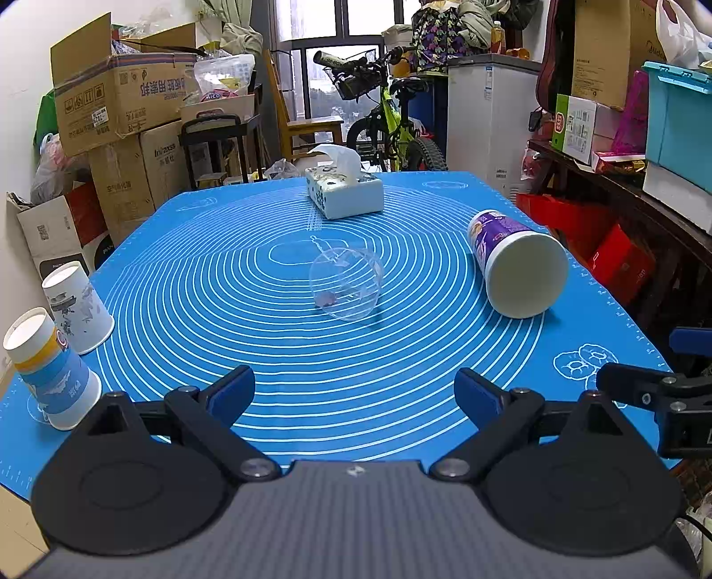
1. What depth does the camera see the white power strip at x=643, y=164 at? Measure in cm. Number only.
no white power strip in view
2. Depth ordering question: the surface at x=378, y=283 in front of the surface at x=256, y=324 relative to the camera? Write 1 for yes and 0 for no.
0
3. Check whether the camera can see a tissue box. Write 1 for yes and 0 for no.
1
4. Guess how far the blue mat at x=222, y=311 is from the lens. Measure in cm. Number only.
30.5
